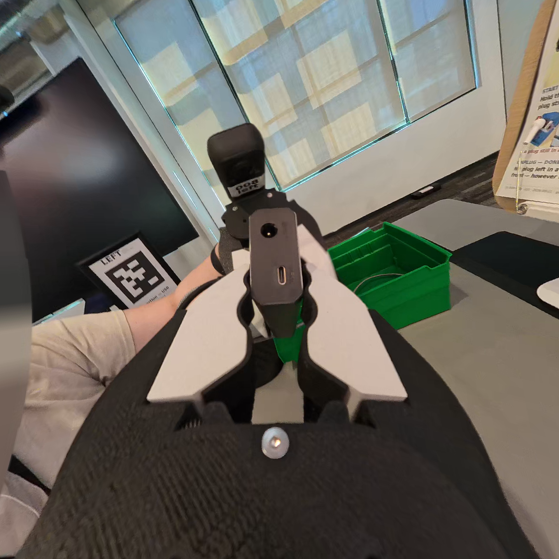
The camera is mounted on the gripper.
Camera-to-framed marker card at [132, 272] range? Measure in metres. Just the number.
0.91
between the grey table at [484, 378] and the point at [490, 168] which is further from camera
point at [490, 168]
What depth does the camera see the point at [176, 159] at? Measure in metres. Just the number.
2.60
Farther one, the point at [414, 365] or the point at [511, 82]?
point at [511, 82]
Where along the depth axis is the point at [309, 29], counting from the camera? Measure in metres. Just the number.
2.22
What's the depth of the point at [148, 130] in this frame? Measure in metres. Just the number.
2.31
